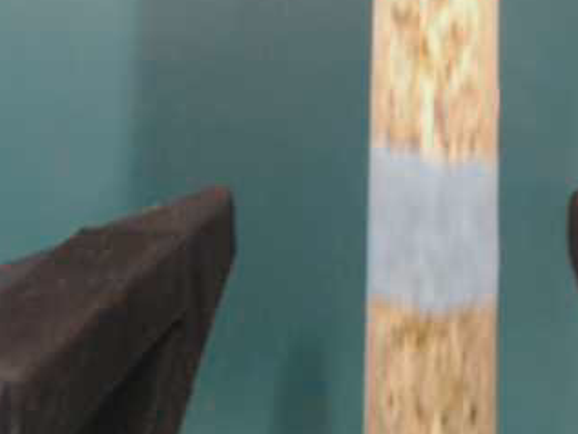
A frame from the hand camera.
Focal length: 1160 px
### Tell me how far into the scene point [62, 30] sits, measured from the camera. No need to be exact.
~200 millimeters

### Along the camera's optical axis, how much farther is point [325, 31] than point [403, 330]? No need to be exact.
~55 millimeters

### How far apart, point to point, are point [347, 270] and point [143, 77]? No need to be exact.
~48 millimeters

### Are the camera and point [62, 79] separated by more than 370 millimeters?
no

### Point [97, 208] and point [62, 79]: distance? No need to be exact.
~23 millimeters

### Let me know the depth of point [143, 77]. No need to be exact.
~199 millimeters

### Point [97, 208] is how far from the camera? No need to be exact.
~197 millimeters

